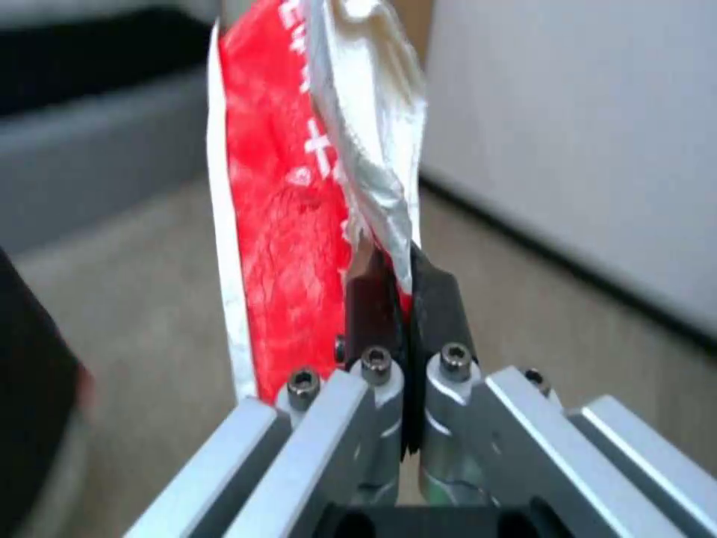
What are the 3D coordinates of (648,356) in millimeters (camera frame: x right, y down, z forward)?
(601, 136, 752)

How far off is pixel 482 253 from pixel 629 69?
1.304 feet

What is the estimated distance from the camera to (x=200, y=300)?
710 mm

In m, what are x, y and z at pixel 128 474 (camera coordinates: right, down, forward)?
(-0.316, 0.212, 0.498)

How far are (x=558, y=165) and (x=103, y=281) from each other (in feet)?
3.201

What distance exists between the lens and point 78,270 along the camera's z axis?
2.375 feet

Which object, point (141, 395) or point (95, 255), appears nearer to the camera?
point (141, 395)

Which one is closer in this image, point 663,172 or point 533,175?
point 663,172

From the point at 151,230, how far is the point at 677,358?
1155mm

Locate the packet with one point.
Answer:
(284,223)

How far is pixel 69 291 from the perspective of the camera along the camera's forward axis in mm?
689

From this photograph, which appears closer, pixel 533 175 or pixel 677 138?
pixel 677 138

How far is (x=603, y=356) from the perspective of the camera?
741 millimetres

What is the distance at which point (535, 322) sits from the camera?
782mm

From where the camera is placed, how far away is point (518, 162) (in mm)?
868

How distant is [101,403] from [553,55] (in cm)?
96.2

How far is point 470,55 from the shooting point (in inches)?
33.95

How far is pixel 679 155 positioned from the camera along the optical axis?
68.6 centimetres
